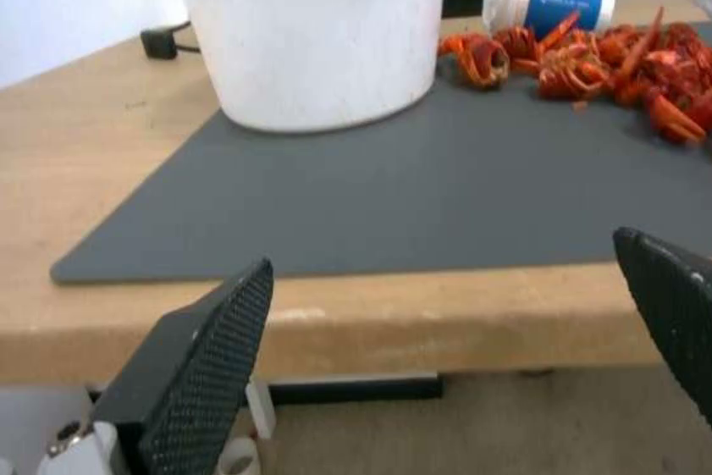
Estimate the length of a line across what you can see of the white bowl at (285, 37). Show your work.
Real span ≈ 17.6 cm
Endpoints: (199, 44), (438, 26)
Span in pixels = √((438 − 199)² + (44 − 26)²) = 240 px
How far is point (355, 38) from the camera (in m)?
0.270
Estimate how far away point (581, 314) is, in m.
0.150
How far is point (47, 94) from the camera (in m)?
0.453
